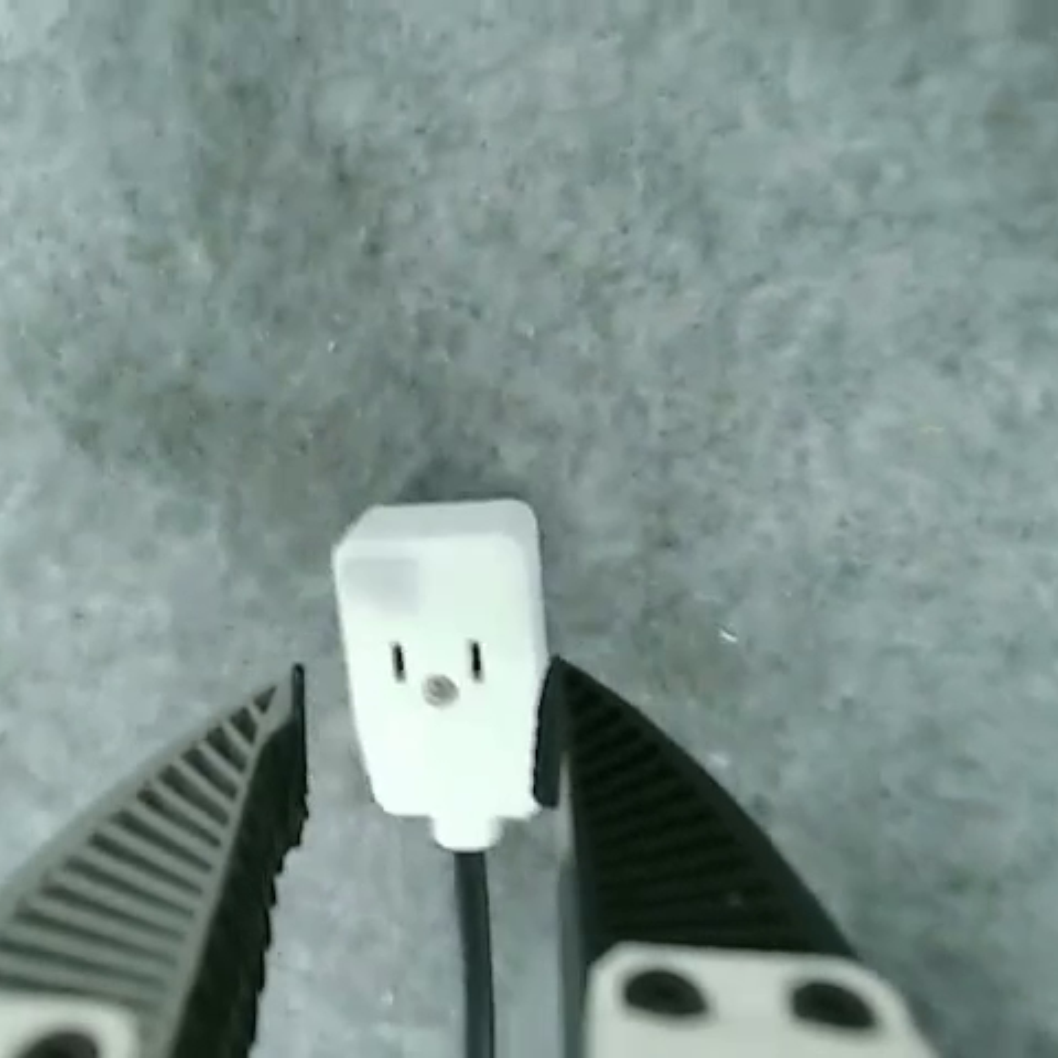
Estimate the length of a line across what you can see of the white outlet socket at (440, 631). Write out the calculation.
True span ≈ 6.3 cm
Edge pixels: (431, 504), (457, 851)
Apparent span = √((457 - 431)² + (851 - 504)²) = 348 px
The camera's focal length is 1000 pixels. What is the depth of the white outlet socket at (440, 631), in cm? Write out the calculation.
Depth = focal length × true span / apparent span = 1000 × 6.3 / 348 = 18.1 cm
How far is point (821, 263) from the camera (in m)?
0.15
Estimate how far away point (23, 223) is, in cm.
17.0
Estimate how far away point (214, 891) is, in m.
0.09
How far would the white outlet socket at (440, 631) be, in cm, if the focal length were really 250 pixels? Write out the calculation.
Depth = focal length × true span / apparent span = 250 × 6.3 / 348 = 4.5 cm
